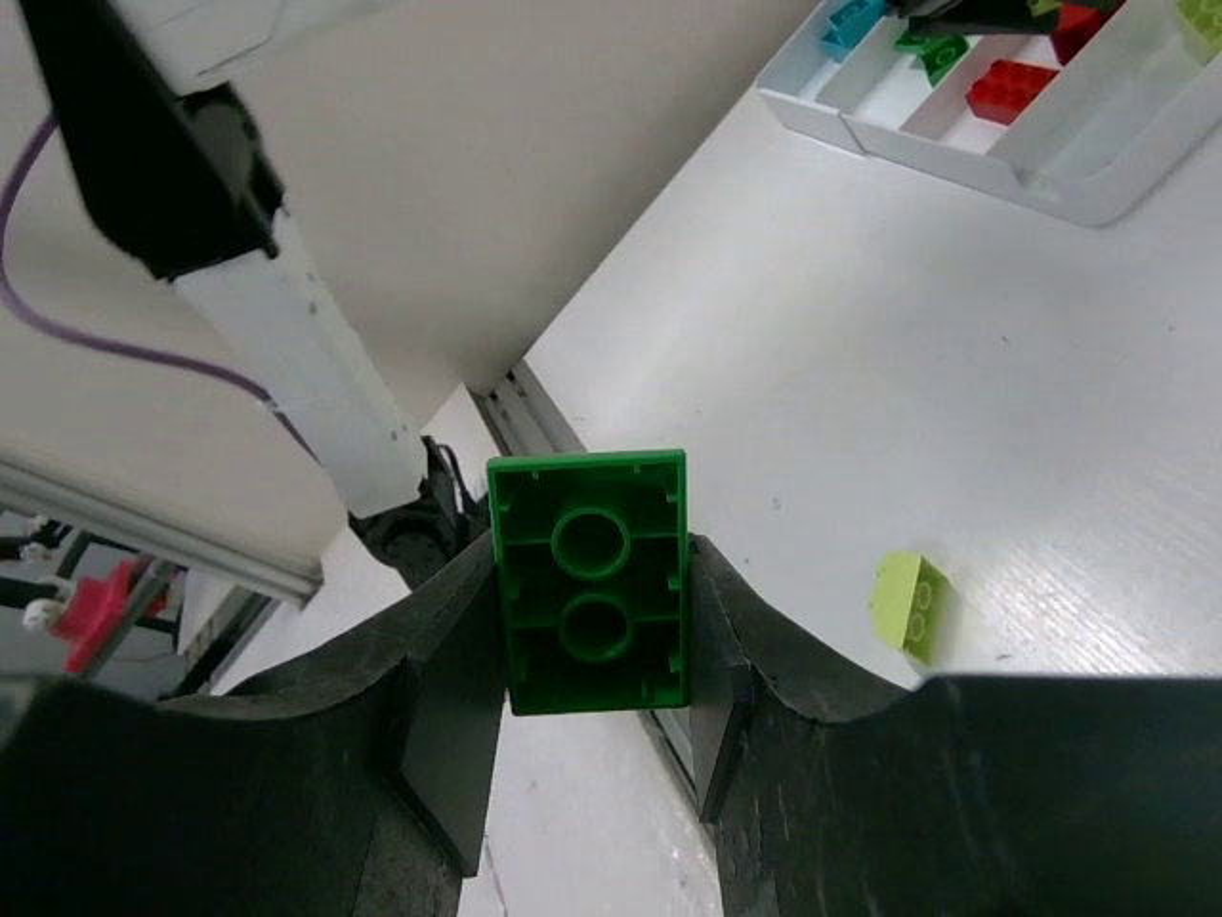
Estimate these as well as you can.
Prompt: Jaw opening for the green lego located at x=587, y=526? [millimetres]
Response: 30 millimetres or so.

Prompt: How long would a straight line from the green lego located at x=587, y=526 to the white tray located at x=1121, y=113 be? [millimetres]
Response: The distance is about 473 millimetres.

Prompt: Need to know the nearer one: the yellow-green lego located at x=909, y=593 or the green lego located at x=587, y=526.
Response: It looks like the green lego is nearer.

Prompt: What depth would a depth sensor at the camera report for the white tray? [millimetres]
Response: Roughly 430 millimetres from the viewpoint.

